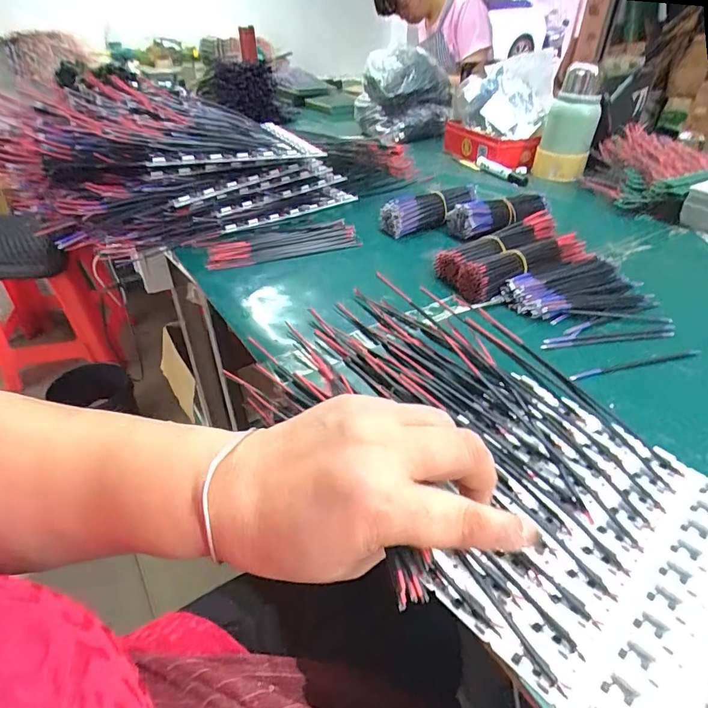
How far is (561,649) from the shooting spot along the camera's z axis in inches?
8.81

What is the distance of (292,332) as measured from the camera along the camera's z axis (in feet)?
1.44

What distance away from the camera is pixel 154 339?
5.239ft

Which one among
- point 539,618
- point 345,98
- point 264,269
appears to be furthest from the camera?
point 345,98

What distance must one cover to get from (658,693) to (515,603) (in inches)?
2.71

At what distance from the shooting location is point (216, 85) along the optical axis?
4.365 ft

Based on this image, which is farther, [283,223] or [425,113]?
[425,113]

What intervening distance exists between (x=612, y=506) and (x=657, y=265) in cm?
42.3

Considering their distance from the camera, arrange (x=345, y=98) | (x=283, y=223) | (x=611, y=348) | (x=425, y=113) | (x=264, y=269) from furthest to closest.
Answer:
(x=345, y=98) > (x=425, y=113) > (x=283, y=223) > (x=264, y=269) > (x=611, y=348)

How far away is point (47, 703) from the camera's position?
135 mm

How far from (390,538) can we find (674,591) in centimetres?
18.2

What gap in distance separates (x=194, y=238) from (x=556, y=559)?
0.55 m

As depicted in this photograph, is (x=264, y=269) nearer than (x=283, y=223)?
Yes

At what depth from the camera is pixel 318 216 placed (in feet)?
2.31

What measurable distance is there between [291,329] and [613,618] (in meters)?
0.33

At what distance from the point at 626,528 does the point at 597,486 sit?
1.22 inches

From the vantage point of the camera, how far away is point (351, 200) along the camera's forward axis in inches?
28.83

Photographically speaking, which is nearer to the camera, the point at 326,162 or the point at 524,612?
the point at 524,612

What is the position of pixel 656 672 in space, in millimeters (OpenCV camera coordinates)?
(147, 155, 216)

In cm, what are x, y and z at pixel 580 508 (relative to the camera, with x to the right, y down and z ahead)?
(14.6, 9.9, 28.6)

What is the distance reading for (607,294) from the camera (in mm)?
490

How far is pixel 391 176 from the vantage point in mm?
813

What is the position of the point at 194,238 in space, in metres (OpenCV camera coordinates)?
(-0.215, -0.156, 0.599)
